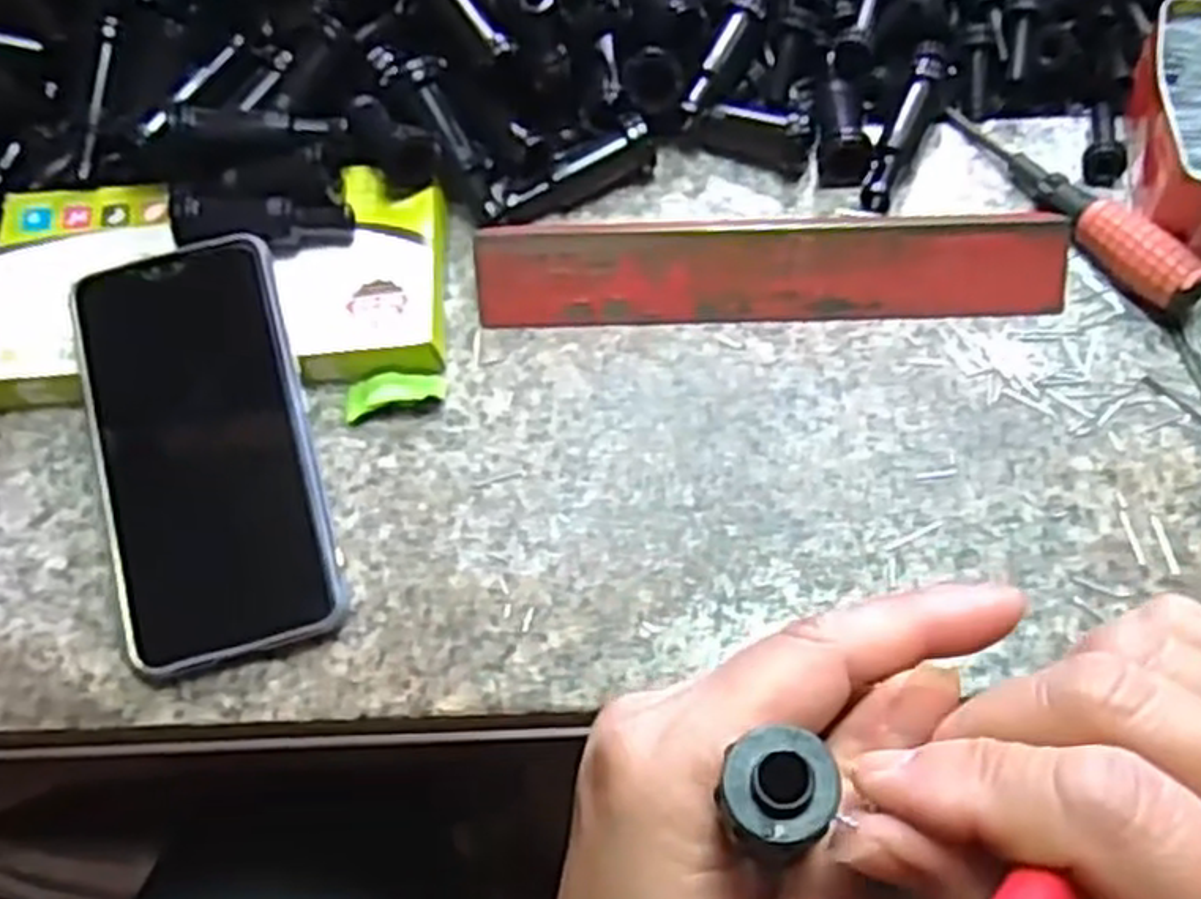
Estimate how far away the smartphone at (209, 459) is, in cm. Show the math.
Edge pixels: (158, 254), (247, 659)
Actual size parallel to the image plane ≈ 14.9 cm
Apparent size = √((247 - 158)² + (659 - 254)²) = 415 px
Focal length ≈ 1050 px
Distance = focal length · actual size / apparent size = 1050 · 14.9 / 415 = 37.7 cm
